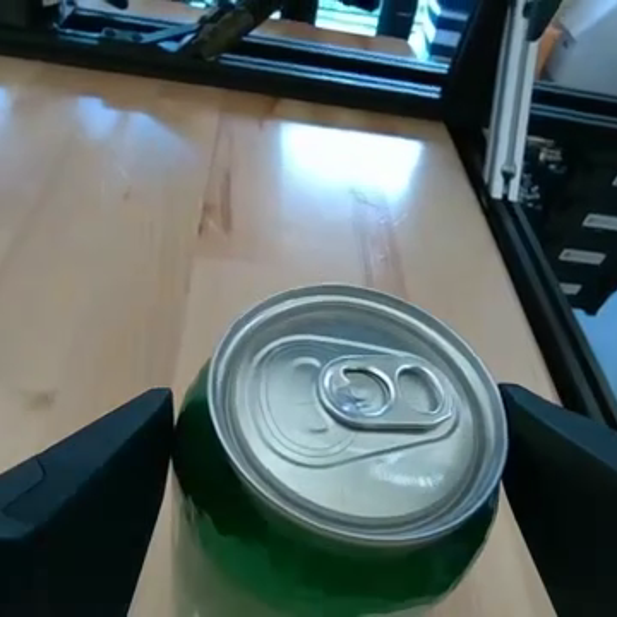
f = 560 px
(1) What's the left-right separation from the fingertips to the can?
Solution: 0.1 centimeters to the right
